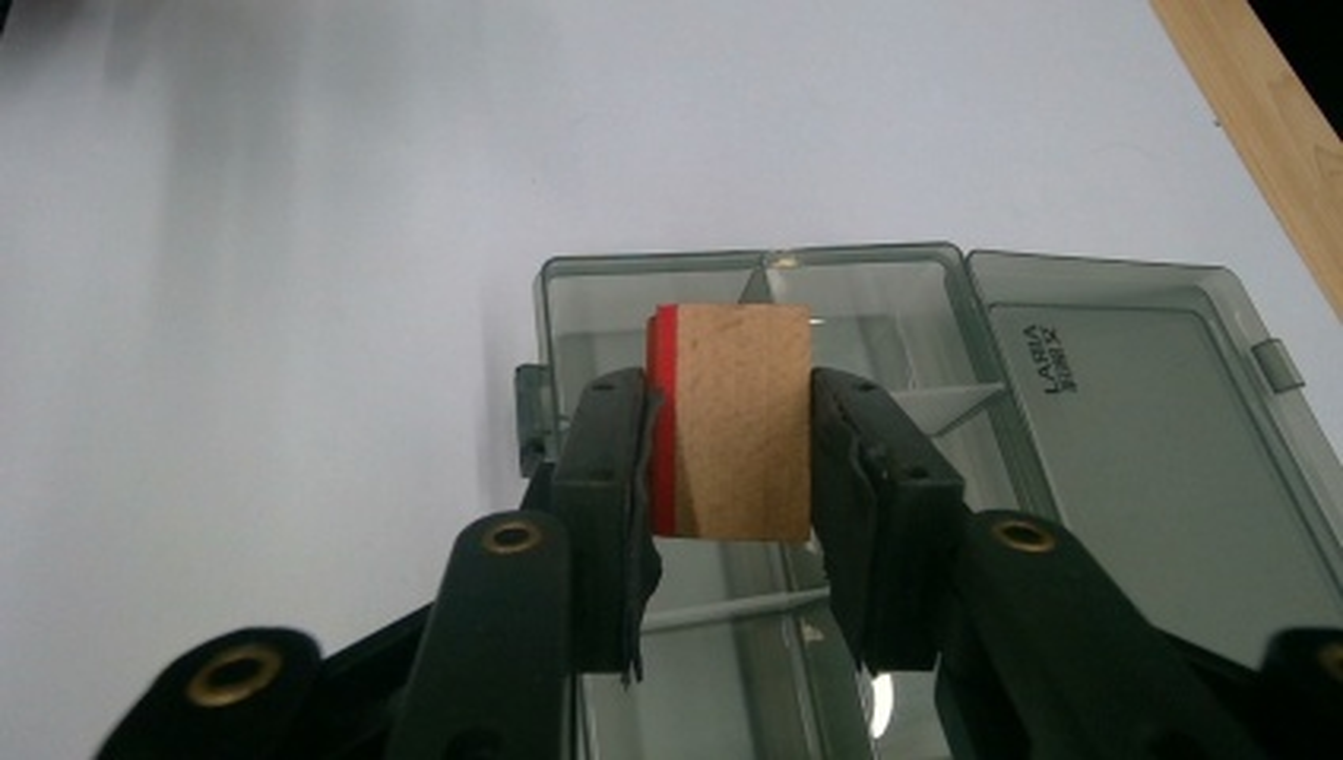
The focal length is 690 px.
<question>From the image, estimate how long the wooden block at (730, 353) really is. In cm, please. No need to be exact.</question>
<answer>3 cm or so.</answer>
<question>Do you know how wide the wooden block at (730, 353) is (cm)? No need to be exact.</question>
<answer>Just about 2 cm.</answer>
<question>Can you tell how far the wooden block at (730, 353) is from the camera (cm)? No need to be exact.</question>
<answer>9 cm.</answer>
